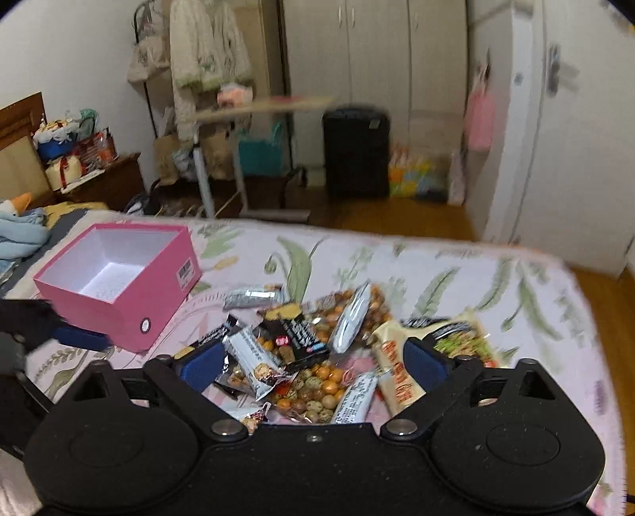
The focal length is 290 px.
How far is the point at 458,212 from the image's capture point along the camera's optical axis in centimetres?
155.8

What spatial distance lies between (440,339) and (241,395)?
0.250 m

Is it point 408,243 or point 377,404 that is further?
point 408,243

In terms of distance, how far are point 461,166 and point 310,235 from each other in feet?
4.516

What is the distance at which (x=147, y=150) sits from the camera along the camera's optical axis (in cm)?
166.1

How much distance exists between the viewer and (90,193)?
1.010m

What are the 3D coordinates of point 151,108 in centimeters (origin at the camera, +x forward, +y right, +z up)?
(157.0, -111.2, 113.9)

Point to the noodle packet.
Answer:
(400, 376)

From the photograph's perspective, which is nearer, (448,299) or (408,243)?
(448,299)

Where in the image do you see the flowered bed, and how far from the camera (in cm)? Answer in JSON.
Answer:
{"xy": [457, 286], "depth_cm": 44.9}

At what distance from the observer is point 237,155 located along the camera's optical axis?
1.362 metres

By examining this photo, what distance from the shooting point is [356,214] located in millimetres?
1576

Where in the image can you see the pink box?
(119, 286)

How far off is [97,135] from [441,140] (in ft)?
6.413

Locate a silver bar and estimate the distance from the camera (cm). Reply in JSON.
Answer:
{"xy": [257, 357], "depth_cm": 31.3}

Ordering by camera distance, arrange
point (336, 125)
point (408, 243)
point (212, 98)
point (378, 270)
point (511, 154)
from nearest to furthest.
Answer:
point (378, 270) < point (408, 243) < point (511, 154) < point (336, 125) < point (212, 98)

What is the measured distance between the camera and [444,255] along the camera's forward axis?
520 mm

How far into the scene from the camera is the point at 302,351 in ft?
1.094

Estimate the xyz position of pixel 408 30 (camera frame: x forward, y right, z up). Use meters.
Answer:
(1.164, 0.530, 1.367)

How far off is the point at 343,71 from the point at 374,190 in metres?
0.733

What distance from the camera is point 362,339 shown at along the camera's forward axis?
1.195ft
